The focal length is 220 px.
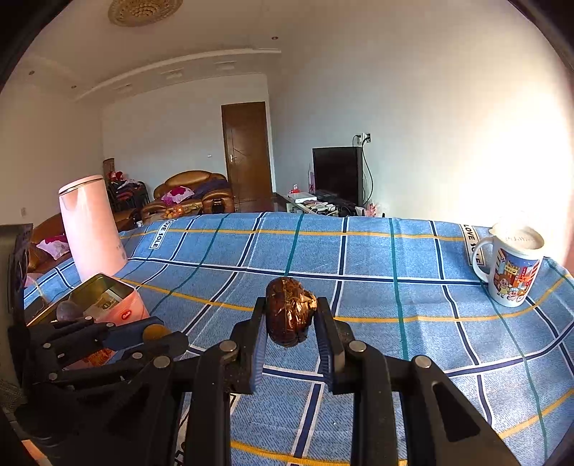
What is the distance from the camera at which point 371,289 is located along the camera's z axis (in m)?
0.274

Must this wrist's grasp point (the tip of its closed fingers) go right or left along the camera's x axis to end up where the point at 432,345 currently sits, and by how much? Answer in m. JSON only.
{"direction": "right", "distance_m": 0.141}

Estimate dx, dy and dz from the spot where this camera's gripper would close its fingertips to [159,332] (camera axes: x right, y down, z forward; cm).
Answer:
(-10.0, 2.9, 0.8)

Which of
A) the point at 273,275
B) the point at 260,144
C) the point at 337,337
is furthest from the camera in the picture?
the point at 260,144

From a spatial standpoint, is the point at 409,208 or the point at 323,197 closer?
the point at 409,208

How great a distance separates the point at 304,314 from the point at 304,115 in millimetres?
2859

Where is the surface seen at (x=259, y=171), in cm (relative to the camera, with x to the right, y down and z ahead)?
(-62.9, -157.1, 436.5)

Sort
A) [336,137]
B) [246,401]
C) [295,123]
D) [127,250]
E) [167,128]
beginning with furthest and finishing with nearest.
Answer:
[167,128], [295,123], [336,137], [127,250], [246,401]

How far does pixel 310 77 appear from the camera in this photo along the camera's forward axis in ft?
6.505

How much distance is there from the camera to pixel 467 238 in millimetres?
284

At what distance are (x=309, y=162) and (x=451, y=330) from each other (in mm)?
2680

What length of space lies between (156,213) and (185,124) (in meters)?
1.915

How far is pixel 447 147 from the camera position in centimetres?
85.1

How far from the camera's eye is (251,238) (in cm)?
37.8

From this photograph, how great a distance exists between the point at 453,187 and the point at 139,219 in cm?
394.1

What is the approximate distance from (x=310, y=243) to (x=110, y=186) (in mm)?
4354

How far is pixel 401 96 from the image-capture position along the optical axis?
1000mm

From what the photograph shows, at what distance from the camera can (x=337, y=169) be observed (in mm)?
1682

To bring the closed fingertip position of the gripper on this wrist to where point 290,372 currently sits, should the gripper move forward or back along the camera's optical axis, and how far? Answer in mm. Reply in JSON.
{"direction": "forward", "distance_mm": 45}

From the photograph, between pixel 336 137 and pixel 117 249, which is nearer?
pixel 117 249

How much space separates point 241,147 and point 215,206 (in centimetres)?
166.4

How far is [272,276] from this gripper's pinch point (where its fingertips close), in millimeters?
193

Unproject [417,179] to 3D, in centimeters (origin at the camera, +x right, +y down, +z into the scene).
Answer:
(77.0, -40.7, 112.7)

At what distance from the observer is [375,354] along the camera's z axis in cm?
7.2

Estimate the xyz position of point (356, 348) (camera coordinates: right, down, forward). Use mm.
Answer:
(26, 39, 76)

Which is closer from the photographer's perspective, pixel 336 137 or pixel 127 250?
pixel 127 250

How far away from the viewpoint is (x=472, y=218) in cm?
82.1
